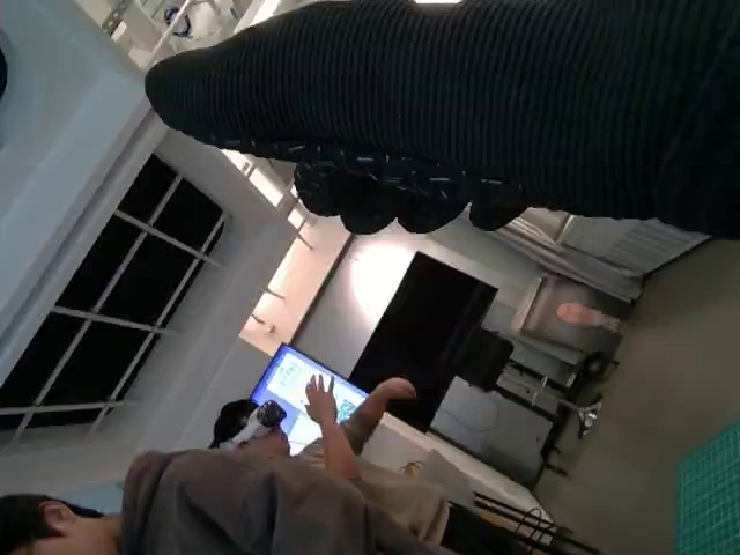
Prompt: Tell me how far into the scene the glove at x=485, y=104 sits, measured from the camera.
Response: approx. 67 millimetres

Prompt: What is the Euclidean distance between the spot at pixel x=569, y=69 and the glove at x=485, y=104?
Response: approx. 12 millimetres

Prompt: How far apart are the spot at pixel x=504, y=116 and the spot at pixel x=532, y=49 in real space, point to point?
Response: approx. 9 millimetres

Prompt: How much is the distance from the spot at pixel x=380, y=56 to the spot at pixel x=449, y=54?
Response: approx. 11 millimetres

